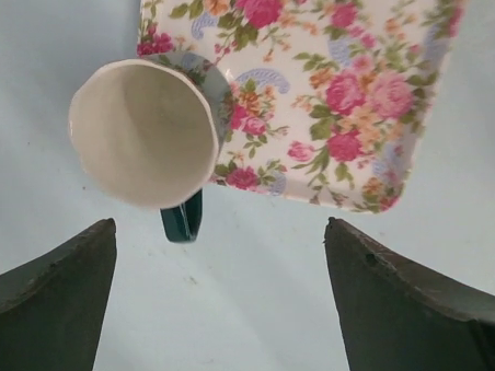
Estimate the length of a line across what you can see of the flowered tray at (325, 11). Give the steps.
Actual size ≈ 21.3 cm
Edge pixels: (141, 37), (444, 62)
Size in the image = √((444 - 141)² + (62 - 37)²) = 304 px
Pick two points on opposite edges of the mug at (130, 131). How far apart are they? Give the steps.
Actual size ≈ 8.5 cm
Edge pixels: (69, 114), (217, 157)
Size in the image = √((217 - 69)² + (157 - 114)²) = 154 px
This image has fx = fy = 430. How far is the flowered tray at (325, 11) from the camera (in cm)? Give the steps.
Distance = focal length · actual size / size in the image = 430 · 21.3 / 304 = 30.1 cm
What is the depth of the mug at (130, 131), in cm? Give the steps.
Distance = focal length · actual size / size in the image = 430 · 8.5 / 154 = 23.7 cm
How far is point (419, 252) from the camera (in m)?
0.352
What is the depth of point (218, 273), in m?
0.388
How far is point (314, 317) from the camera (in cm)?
39.0
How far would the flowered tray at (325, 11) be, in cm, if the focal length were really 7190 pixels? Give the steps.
Distance = focal length · actual size / size in the image = 7190 · 21.3 / 304 = 503.8 cm
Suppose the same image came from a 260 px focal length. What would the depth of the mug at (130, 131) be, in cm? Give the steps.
Distance = focal length · actual size / size in the image = 260 · 8.5 / 154 = 14.4 cm
